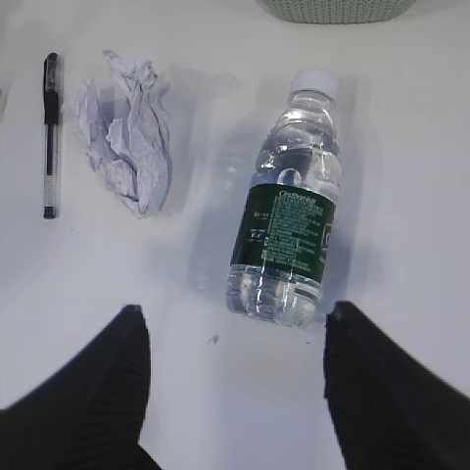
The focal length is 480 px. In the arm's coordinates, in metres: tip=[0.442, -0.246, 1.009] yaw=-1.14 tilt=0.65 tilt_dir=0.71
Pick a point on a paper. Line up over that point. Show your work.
Paper: at (125, 147)
Going straight down, the gripper lands at: (286, 313)
Gap right in the picture ≈ -0.117 m
Gap up in the picture ≈ 0.120 m
Picture right, in the arm's axes = (cos(yaw), sin(yaw)) = (cos(-1.14), sin(-1.14)) = (0.418, -0.909)
Picture up, in the arm's axes = (-sin(yaw), cos(yaw)) = (0.909, 0.418)
Move = gap right × picture right + gap up × picture up = -0.117 × (0.418, -0.909) + 0.120 × (0.909, 0.418) = (0.060, 0.157) m
Target = tip + move = (0.442, -0.246) + (0.060, 0.157) = (0.502, -0.089) m
Distance to move = √(0.060² + 0.157²) = 0.168 m
Already lined up (within 0.02 m)? 0.168 ≥ 0.02, so no
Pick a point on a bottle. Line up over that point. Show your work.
Bottle: at (280, 247)
Going straight down, the gripper lands at: (286, 313)
Gap right in the picture ≈ -0.003 m
Gap up in the picture ≈ 0.040 m
Picture right, in the arm's axes = (cos(yaw), sin(yaw)) = (cos(-1.14), sin(-1.14)) = (0.418, -0.909)
Picture up, in the arm's axes = (-sin(yaw), cos(yaw)) = (0.909, 0.418)
Move = gap right × picture right + gap up × picture up = -0.003 × (0.418, -0.909) + 0.040 × (0.909, 0.418) = (0.035, 0.019) m
Target = tip + move = (0.442, -0.246) + (0.035, 0.019) = (0.477, -0.227) m
Distance to move = √(0.035² + 0.019²) = 0.040 m
Already lined up (within 0.02 m)? 0.040 ≥ 0.02, so no
